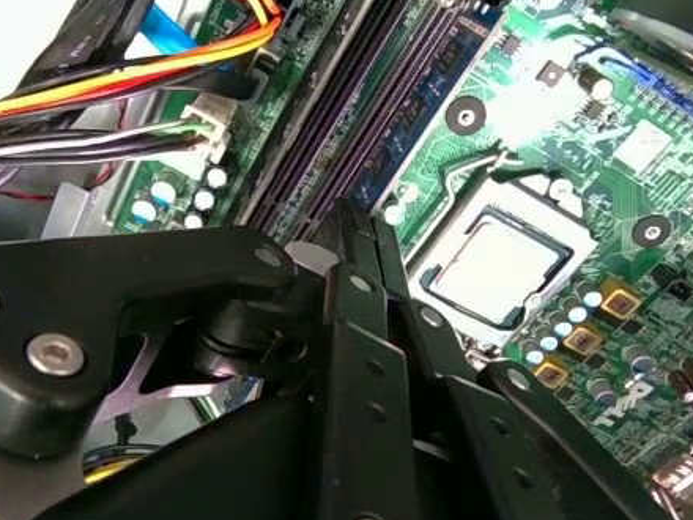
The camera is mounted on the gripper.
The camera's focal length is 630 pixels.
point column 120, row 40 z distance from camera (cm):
13.6
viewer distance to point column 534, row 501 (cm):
8.3
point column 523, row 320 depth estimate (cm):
22.2
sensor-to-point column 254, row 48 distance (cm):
15.2
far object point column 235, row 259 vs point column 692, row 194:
point column 692, row 194
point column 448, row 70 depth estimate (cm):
18.0
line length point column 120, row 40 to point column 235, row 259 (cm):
6.2
